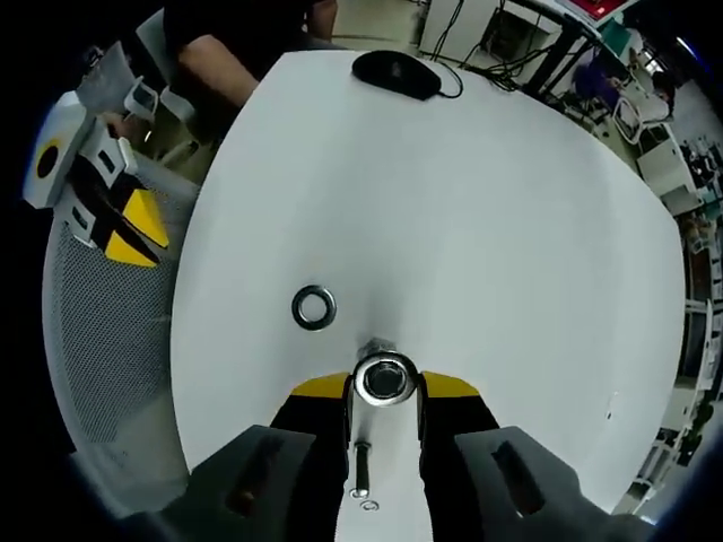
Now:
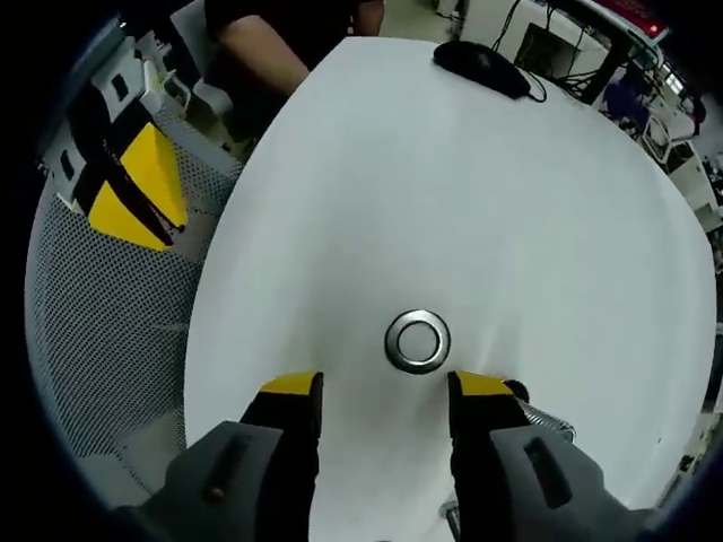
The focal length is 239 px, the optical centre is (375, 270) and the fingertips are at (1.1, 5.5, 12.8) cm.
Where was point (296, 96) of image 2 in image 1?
[239, 120]
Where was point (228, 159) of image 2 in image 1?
[190, 184]
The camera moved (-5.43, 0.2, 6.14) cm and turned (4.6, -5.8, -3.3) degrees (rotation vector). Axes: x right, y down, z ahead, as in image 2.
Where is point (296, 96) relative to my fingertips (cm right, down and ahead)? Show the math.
In image 1: (239, 120)
Lens distortion: too large to triangulate
Depth ≈ 18.1 cm
Right of the camera ≈ -7.9 cm
Down from the camera ≈ -17.2 cm
From the fingertips = (right, down, depth) - fingertips = (-7.9, -17.2, 18.1) - (1.1, 5.5, 12.8) = (-9.0, -22.7, 5.3) cm
Is that point where the fingertips would close? no
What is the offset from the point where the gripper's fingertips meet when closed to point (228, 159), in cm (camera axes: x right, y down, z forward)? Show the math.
In image 1: (190, 184)
Lens distortion: too large to triangulate
Depth ≈ 15.3 cm
Right of the camera ≈ -12.0 cm
Down from the camera ≈ -9.0 cm
From the fingertips = (right, down, depth) - fingertips = (-12.0, -9.0, 15.3) - (1.1, 5.5, 12.8) = (-13.1, -14.5, 2.5) cm
Is that point where the fingertips would close? no
